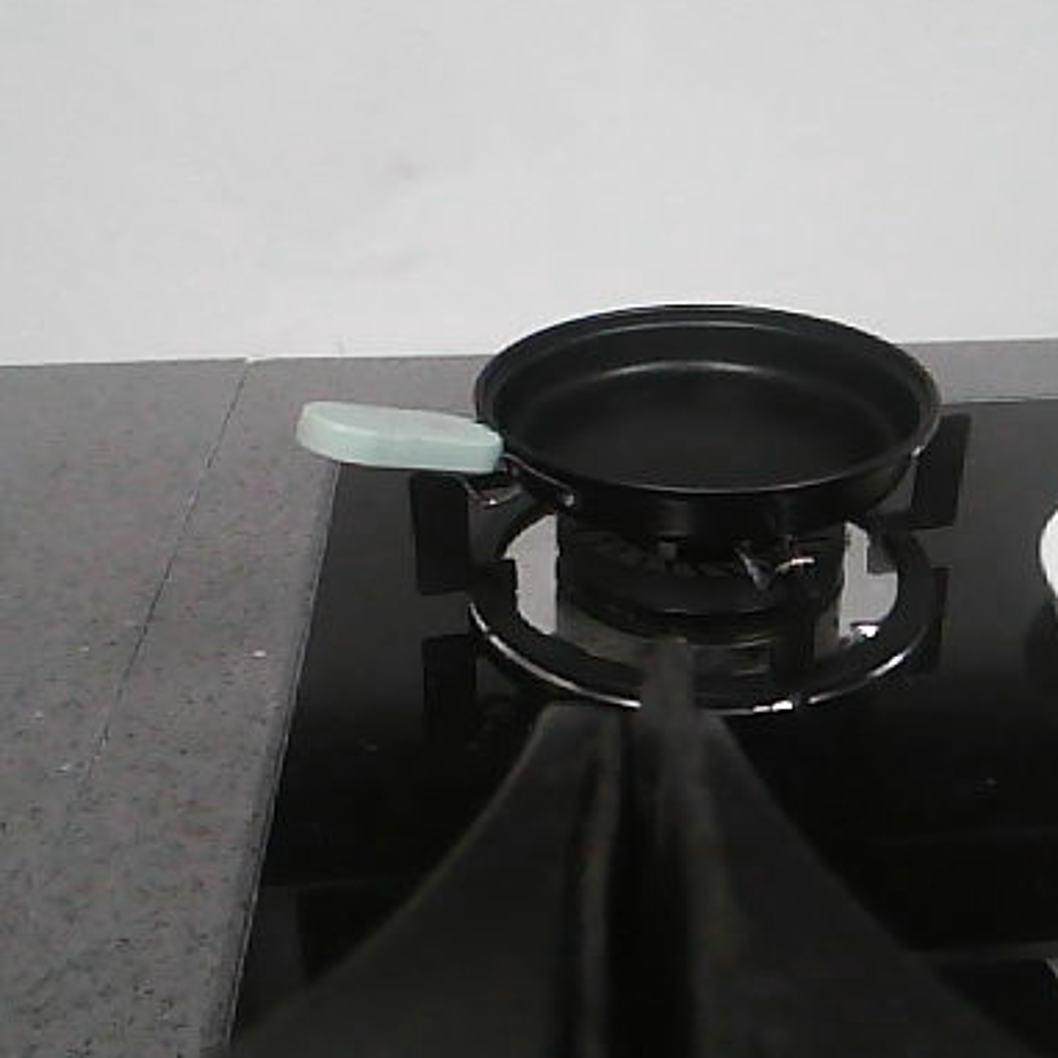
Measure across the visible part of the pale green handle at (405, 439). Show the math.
Actual size ≈ 6.4 cm
Edges: (297, 428), (501, 449)
Size in the image = √((501 - 297)² + (449 - 428)²) = 205 px
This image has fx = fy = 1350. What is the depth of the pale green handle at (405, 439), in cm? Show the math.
Distance = focal length · actual size / size in the image = 1350 · 6.4 / 205 = 42.1 cm
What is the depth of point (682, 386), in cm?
55.2
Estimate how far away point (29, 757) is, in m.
0.439
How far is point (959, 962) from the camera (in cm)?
36.2
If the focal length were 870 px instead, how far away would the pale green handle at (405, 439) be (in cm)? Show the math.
Distance = focal length · actual size / size in the image = 870 · 6.4 / 205 = 27.2 cm
